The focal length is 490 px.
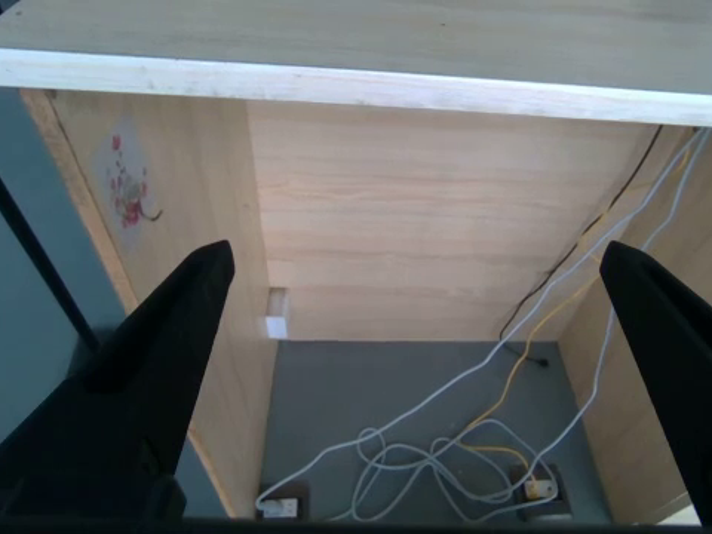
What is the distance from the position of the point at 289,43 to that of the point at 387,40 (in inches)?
1.78

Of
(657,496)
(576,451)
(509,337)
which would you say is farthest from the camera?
(509,337)

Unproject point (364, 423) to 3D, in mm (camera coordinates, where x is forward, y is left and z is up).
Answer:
(1148, -22, -364)

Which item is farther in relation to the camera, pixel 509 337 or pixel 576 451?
pixel 509 337

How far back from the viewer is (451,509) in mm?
1039

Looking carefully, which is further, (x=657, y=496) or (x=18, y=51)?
(x=657, y=496)

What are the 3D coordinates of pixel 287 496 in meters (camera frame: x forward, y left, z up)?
(1.047, 0.142, -0.482)

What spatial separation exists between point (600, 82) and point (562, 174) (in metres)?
0.771

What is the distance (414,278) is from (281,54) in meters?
0.927

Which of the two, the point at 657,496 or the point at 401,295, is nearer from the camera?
the point at 657,496

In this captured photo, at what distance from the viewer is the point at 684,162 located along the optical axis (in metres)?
0.832

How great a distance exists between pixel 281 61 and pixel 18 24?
0.118 m

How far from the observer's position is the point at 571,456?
1116 millimetres

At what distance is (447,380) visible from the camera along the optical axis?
1.221 metres

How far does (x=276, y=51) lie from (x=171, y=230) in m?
0.293

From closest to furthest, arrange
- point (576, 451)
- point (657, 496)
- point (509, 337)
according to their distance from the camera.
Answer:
point (657, 496), point (576, 451), point (509, 337)

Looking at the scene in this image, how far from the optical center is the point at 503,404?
1183 mm

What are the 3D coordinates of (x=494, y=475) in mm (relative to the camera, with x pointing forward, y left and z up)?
(1082, -310, -464)

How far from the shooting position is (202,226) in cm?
57.0

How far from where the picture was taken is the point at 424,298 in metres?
1.167

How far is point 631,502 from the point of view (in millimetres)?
985

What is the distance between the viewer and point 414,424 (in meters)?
1.151

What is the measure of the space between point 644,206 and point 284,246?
715mm
